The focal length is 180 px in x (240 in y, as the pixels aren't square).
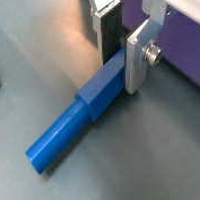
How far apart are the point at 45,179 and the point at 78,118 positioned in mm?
39

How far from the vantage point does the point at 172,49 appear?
0.151 metres

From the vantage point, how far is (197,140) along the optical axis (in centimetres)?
13.1

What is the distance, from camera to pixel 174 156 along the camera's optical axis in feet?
0.417

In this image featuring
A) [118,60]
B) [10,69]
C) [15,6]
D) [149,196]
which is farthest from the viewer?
[15,6]

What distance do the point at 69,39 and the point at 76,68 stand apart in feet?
0.104

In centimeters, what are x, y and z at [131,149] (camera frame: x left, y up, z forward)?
(-2.4, -2.8, 13.1)

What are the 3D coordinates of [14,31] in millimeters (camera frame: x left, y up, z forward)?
(90, 54, 193)

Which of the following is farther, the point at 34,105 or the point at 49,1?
the point at 49,1

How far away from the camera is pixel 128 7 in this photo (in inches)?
6.63

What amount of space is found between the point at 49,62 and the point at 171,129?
0.119 m

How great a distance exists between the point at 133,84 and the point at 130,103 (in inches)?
0.64

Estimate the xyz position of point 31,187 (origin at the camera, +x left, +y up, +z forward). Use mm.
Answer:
(47, -45, 122)

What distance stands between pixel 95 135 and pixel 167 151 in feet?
0.183

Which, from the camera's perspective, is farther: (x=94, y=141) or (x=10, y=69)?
(x=10, y=69)

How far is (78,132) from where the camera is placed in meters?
0.139

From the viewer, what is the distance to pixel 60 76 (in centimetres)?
16.4

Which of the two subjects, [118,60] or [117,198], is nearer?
[117,198]

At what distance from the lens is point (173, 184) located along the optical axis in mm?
118

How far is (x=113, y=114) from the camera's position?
0.144 m

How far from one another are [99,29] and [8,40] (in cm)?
10.6

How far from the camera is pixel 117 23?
14.1cm

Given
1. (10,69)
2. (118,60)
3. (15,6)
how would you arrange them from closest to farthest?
(118,60) → (10,69) → (15,6)
